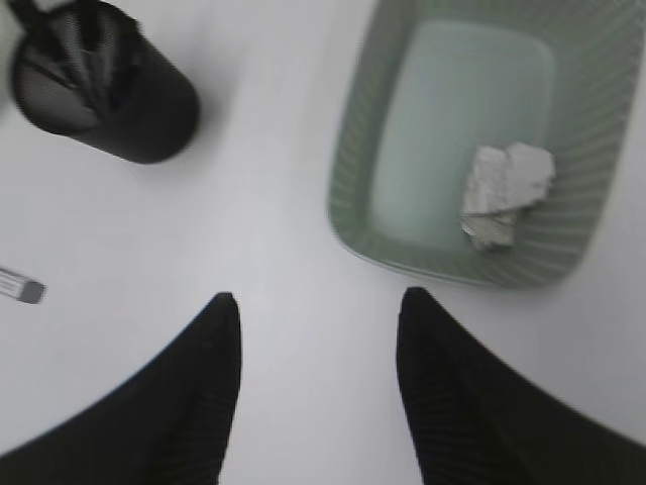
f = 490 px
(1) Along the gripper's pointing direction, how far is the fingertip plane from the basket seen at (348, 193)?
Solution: around 21.9 cm
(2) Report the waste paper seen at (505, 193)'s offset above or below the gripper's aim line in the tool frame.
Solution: 3.8 cm down
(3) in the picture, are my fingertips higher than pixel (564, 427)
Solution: yes
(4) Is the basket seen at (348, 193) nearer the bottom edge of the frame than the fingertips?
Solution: no
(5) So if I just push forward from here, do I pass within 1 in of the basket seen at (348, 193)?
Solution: no
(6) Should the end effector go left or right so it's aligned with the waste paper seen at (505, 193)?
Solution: right
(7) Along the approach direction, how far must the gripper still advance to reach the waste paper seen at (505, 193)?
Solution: around 18.7 cm
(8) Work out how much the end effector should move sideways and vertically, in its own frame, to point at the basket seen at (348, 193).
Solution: 2.4 cm right, then 4.9 cm down
